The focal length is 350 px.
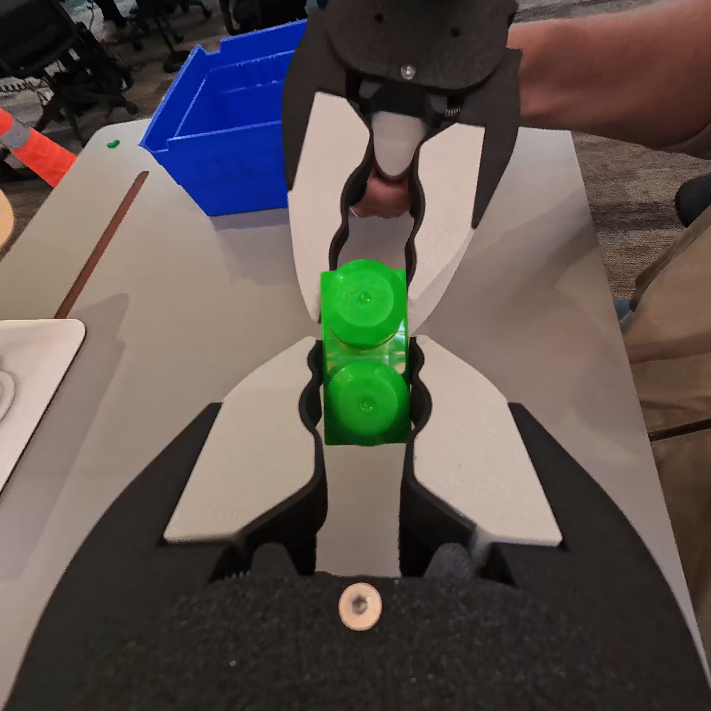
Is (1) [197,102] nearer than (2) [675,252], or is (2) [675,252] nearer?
(2) [675,252]

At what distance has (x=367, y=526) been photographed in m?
0.244

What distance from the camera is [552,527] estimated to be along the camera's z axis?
0.061m

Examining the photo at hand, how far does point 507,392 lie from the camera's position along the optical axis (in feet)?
0.880

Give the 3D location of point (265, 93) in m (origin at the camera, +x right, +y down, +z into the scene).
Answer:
(-0.124, -0.362, 0.500)

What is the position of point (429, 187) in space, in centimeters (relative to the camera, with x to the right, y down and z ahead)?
(3.2, -6.9, 14.6)

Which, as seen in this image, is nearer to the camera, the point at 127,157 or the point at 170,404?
the point at 170,404

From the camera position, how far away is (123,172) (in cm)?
56.5

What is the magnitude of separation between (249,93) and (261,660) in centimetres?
62.5

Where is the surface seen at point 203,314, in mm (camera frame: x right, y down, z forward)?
(-162, -42, 381)

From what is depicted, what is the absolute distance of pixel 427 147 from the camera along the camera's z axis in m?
0.145

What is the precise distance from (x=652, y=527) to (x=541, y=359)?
0.421 feet

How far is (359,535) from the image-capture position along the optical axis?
24.2 centimetres

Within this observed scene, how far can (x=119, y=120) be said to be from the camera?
240.9cm

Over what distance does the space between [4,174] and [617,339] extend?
327.7 centimetres

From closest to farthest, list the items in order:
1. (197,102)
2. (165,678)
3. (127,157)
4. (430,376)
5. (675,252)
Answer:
(165,678)
(430,376)
(675,252)
(197,102)
(127,157)

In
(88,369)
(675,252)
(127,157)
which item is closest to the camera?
(675,252)

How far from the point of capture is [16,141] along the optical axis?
143.9cm

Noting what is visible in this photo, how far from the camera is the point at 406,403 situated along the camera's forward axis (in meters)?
0.107

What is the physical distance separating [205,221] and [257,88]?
0.683ft

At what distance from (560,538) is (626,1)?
9.678 ft

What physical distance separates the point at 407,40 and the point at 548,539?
0.578 ft

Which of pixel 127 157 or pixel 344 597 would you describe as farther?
pixel 127 157
